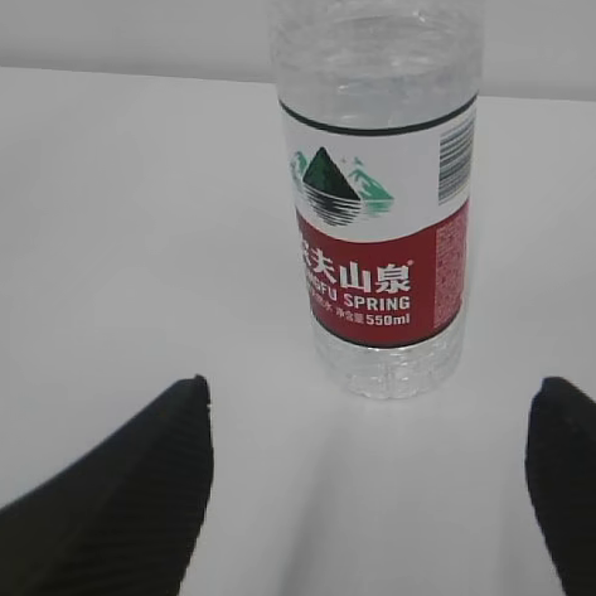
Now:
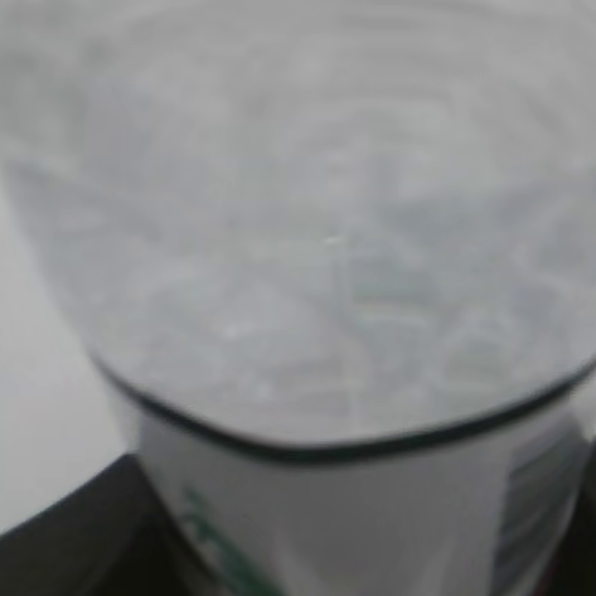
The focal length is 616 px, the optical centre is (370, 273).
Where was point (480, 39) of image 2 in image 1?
out of view
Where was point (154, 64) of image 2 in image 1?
out of view
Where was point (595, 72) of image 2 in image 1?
out of view
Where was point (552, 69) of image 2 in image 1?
out of view
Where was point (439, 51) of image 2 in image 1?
out of view
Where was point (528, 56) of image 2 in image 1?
out of view
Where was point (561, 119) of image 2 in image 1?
out of view
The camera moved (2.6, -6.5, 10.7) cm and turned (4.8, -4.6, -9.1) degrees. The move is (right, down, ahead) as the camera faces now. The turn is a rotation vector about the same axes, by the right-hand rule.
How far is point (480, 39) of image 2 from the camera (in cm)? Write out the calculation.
Same point in image 1: out of view, so can't triangulate
Depth ≈ 32.1 cm
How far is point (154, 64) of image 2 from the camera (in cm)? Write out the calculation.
Same point in image 1: out of view, so can't triangulate
Depth ≈ 31.1 cm
